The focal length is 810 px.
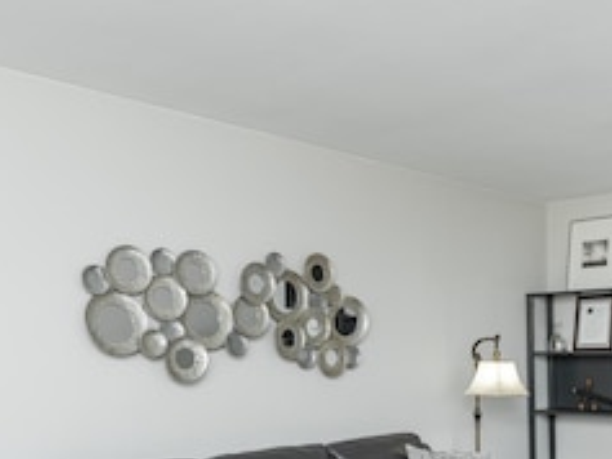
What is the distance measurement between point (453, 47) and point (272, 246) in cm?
160

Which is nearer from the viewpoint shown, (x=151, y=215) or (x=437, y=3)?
(x=437, y=3)

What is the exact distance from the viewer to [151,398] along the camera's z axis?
371 cm

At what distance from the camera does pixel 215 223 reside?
404 centimetres

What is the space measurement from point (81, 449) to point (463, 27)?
2261mm

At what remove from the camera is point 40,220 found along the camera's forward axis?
3520 mm

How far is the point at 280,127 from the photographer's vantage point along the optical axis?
4226 millimetres

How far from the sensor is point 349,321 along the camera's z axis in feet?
14.8

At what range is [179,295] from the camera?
12.6 ft

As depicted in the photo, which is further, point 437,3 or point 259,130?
point 259,130

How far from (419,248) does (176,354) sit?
1.81 metres

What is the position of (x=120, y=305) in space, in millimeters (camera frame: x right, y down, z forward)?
(-772, 342, 3670)

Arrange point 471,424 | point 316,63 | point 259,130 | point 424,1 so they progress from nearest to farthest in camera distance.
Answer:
point 424,1 → point 316,63 → point 259,130 → point 471,424

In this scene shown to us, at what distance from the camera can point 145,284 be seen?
3.73 metres

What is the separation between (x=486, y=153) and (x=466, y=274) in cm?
101

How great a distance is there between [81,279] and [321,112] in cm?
129

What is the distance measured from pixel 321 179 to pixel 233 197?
600 mm

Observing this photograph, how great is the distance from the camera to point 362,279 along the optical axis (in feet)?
15.2

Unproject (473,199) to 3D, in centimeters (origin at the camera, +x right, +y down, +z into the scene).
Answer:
(113, -20, 540)

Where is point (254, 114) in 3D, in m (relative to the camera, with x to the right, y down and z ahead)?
(-0.22, -0.52, 4.03)

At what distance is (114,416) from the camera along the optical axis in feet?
11.8

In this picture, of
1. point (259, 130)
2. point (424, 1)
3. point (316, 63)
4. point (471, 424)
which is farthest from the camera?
point (471, 424)
